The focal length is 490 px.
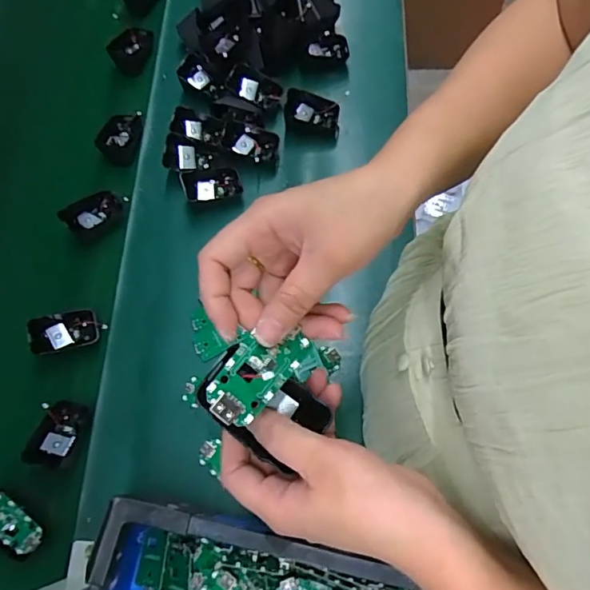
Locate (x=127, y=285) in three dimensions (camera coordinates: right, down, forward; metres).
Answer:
(-0.191, -0.010, 0.558)

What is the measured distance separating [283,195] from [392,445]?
0.196m

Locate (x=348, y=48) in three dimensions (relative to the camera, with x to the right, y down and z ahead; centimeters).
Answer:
(7.2, -33.5, 66.5)

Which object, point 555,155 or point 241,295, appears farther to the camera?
point 241,295

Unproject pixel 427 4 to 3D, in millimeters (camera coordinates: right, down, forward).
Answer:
(346, -761, 1283)

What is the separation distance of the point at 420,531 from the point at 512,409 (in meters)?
0.079

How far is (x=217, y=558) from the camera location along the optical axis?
0.440m

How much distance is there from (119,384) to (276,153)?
0.337 metres

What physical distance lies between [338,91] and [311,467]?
0.557m

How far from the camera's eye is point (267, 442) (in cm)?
24.9

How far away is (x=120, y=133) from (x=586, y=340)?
0.629 m

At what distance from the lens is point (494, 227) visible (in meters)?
0.198

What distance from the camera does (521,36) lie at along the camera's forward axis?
0.931 ft

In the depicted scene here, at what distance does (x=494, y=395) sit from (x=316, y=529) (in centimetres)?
10.8

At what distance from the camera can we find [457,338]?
8.33 inches

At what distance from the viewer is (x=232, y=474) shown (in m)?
0.265

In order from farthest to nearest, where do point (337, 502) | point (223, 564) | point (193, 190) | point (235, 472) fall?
point (193, 190) > point (223, 564) > point (235, 472) > point (337, 502)

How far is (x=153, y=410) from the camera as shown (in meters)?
0.528

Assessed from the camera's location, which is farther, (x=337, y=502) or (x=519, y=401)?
(x=337, y=502)

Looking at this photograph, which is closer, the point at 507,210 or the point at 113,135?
the point at 507,210

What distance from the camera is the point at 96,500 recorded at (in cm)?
49.7

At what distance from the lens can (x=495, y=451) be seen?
196mm

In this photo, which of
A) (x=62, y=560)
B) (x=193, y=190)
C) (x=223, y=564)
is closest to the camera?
(x=223, y=564)
